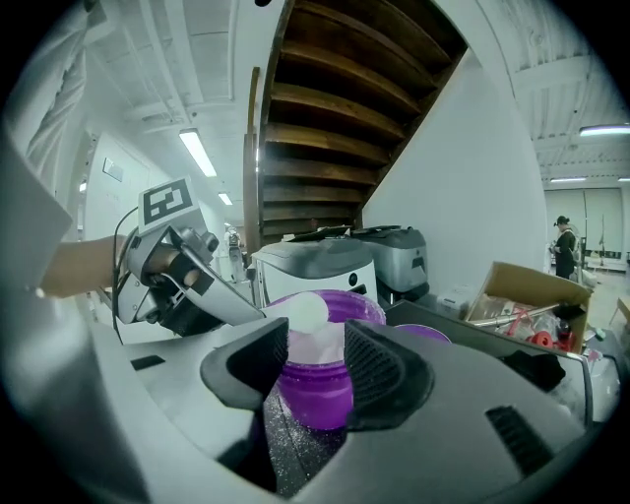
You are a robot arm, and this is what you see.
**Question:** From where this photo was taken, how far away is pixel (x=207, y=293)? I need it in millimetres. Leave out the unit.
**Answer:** 110

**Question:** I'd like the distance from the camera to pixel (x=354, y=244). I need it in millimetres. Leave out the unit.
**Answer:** 622

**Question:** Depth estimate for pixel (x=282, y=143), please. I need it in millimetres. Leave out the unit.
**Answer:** 905

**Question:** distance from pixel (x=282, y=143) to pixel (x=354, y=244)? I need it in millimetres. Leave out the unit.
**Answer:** 872

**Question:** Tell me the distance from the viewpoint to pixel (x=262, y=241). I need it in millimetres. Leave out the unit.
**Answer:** 1700

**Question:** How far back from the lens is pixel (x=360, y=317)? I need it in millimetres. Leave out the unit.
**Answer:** 220

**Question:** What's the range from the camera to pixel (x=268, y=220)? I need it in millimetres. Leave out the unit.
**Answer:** 1583

